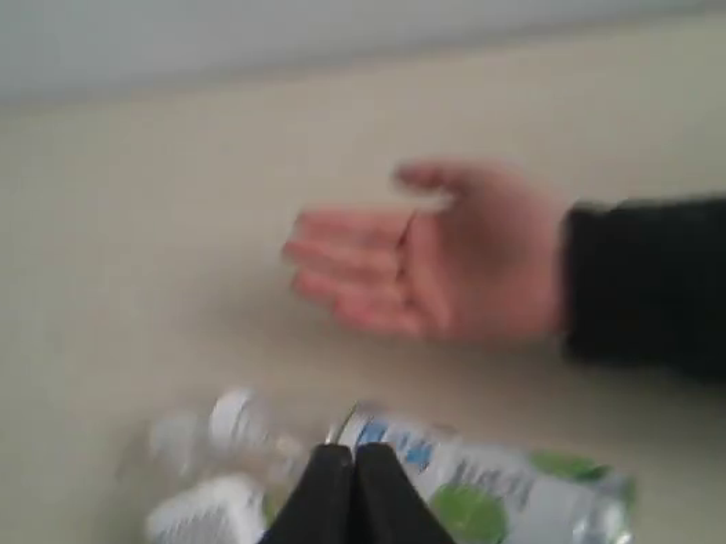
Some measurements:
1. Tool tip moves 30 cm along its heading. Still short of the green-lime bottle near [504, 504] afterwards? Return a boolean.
False
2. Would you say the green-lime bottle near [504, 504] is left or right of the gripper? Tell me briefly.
The answer is right.
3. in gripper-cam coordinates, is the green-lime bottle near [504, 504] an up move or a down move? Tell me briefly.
Down.
